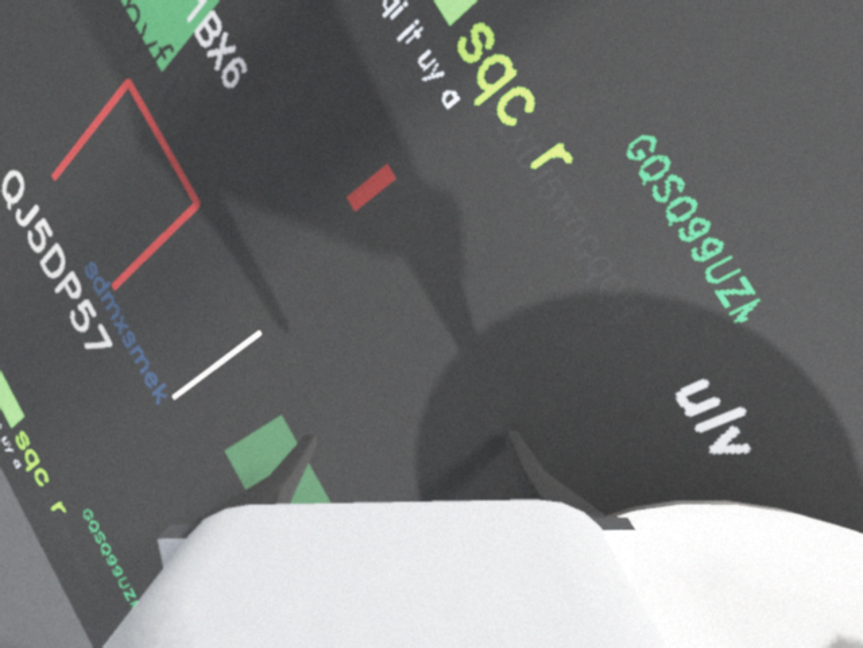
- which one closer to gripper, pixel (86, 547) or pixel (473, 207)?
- pixel (473, 207)
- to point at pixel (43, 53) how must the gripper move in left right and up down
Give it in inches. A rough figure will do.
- left 8 in / up 7 in
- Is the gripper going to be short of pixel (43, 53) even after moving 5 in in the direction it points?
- nope
